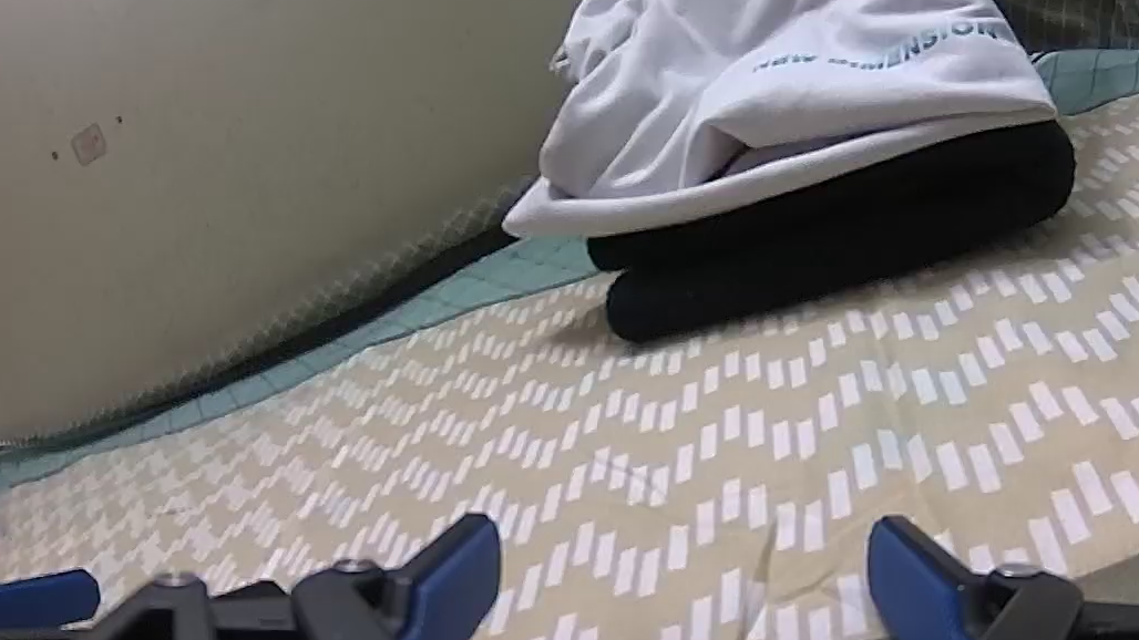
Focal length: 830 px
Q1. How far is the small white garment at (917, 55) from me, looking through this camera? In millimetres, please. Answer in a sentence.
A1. The distance between the lens and the small white garment at (917, 55) is 279 mm.

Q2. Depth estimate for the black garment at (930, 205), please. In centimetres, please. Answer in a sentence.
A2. Relative to the camera, the black garment at (930, 205) sits at a depth of 27.8 cm.

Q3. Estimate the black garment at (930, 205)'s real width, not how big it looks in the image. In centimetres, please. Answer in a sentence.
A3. The width across the black garment at (930, 205) works out to 3.8 cm.

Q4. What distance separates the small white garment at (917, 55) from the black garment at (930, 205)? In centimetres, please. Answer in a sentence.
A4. The estimated distance from the black garment at (930, 205) to the small white garment at (917, 55) is 5.5 cm.

